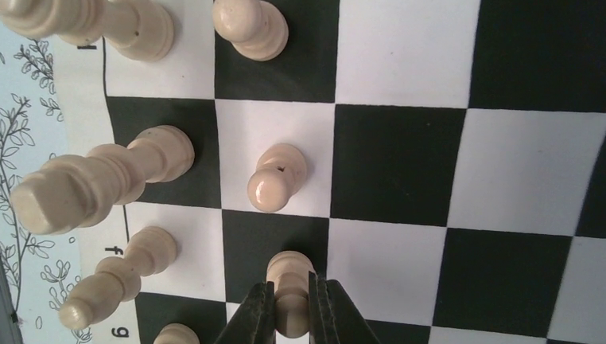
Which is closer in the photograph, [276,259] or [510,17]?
[510,17]

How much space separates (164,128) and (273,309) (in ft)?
0.21

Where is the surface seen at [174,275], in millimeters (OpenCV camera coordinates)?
(-48, 39, 126)

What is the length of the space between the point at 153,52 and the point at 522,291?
0.451 feet

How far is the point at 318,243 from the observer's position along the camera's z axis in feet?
0.38

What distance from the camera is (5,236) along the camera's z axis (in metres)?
0.13

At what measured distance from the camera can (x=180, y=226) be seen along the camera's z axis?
0.394 ft

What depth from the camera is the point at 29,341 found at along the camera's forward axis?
0.14 meters

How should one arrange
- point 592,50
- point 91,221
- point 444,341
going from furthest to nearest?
point 444,341
point 592,50
point 91,221

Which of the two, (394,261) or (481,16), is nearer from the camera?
(481,16)

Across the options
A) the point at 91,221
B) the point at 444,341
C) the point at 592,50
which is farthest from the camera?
the point at 444,341

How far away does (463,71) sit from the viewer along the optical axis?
0.10 m

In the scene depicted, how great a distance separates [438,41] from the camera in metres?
0.10

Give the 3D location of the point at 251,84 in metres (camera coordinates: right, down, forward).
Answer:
(-0.016, -0.027, 0.104)

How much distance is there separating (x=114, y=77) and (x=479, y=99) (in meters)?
0.11

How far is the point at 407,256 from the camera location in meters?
0.11

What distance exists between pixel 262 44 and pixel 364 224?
6.3cm

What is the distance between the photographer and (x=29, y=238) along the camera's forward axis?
0.431 ft

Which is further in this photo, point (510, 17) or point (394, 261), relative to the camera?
point (394, 261)

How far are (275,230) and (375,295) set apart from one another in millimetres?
41

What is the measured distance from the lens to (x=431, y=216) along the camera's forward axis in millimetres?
108

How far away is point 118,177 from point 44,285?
0.10 meters

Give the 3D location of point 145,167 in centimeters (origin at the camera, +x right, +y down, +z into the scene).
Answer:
(-4.2, -0.1, 9.0)
